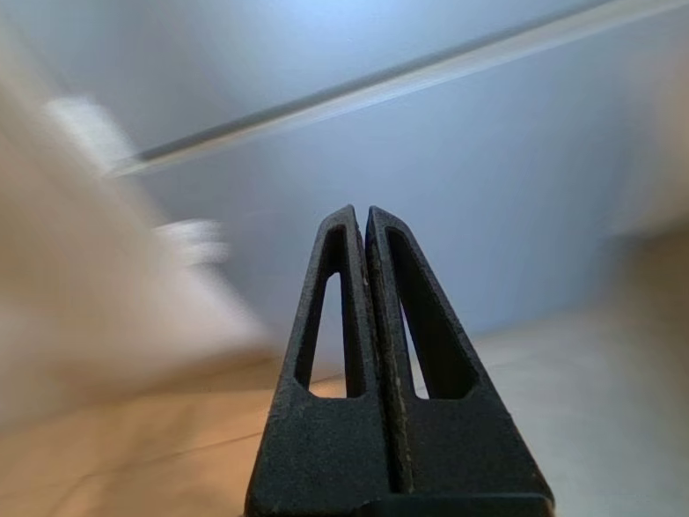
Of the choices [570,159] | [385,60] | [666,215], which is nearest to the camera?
[385,60]

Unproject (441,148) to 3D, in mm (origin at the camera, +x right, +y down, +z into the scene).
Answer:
(99, -114, 593)

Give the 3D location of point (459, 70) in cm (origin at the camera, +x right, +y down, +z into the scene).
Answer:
(10.3, -17.0, 51.2)

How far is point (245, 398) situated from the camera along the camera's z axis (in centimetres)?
124.1

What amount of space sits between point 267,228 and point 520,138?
0.290 meters

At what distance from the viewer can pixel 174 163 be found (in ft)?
1.699

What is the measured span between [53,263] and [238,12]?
0.473 metres

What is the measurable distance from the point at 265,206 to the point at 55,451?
1025 mm

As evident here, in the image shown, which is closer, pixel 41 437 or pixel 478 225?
pixel 478 225

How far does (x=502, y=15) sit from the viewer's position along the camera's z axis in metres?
0.468

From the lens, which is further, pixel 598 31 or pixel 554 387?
pixel 554 387

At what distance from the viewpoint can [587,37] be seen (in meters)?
0.511

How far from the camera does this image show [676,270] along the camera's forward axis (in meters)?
1.167

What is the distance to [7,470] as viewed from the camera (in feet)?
4.215

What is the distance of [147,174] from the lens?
52.3cm

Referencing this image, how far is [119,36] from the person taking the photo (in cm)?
39.9

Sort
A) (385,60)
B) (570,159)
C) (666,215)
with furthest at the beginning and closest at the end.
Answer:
(666,215)
(570,159)
(385,60)

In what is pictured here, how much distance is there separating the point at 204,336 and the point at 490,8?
2.406 ft

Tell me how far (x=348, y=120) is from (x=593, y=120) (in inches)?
10.91

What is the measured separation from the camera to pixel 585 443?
1.061m

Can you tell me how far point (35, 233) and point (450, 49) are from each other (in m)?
0.516

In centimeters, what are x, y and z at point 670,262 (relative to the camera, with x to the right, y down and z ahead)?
(65.7, 0.8, 117.7)

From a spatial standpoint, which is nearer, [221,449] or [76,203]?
[76,203]
